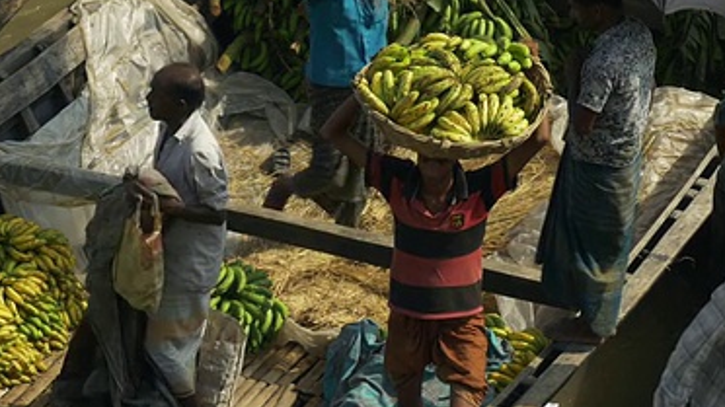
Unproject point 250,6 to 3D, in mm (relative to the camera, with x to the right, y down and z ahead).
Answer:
(-531, -933, 9685)

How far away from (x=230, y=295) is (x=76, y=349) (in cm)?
79

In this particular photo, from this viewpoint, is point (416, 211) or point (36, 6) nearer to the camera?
point (416, 211)

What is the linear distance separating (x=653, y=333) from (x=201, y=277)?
2.52 m

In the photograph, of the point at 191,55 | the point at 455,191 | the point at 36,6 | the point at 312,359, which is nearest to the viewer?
the point at 455,191

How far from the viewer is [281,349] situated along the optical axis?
26.1 ft

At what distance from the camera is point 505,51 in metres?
6.80

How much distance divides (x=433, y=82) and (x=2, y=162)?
7.38 ft

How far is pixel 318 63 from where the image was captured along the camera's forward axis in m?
8.42

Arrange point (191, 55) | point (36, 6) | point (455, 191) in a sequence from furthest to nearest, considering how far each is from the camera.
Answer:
1. point (36, 6)
2. point (191, 55)
3. point (455, 191)

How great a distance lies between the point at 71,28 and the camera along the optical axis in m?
8.97

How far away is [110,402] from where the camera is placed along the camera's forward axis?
7.19 metres

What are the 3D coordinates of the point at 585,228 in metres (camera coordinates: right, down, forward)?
(0.75, 0.09, 6.95)

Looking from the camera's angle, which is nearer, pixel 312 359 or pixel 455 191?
pixel 455 191

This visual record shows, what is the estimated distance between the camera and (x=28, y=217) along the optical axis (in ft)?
26.9

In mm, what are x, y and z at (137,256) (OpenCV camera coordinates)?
(-736, 172, 6670)

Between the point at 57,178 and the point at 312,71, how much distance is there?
1.21m

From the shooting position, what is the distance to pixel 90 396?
719 cm

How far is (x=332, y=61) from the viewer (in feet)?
27.5

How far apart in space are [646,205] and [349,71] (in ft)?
4.33

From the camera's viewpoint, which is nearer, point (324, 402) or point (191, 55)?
point (324, 402)

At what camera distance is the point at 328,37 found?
833cm

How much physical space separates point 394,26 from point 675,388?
3.90 metres
